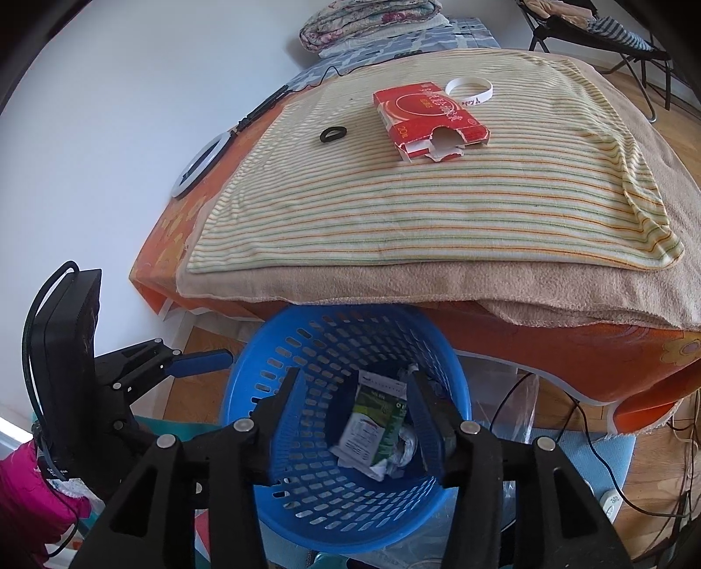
In terms of distance to the camera, which is greater: the surface at (236, 398) or the surface at (558, 150)?
(a) the surface at (236, 398) (b) the surface at (558, 150)
=> (a)
closer one? the surface at (188, 133) / the surface at (487, 405)
(a) the surface at (487, 405) (b) the surface at (188, 133)
=> (a)
What depth would a depth sensor at the camera report for the surface at (450, 169)?
(a) 13 cm (b) 9 cm (c) 19 cm (d) 7 cm
=> (c)
What depth does the camera see the surface at (149, 271) at?
(a) 49 cm (b) 71 cm
=> (a)
The surface at (450, 169) and the surface at (188, 133): distance?
(a) 99 cm (b) 174 cm (c) 32 cm (d) 57 cm
=> (a)
